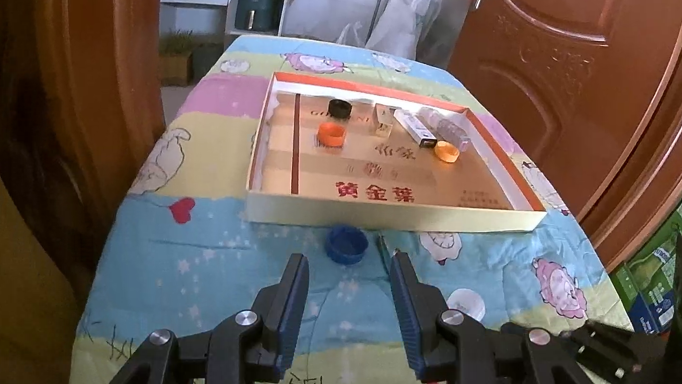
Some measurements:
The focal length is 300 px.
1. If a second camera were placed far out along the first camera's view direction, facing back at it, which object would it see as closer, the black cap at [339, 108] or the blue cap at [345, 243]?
the black cap
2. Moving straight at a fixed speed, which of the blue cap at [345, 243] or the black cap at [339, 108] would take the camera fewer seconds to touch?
the blue cap
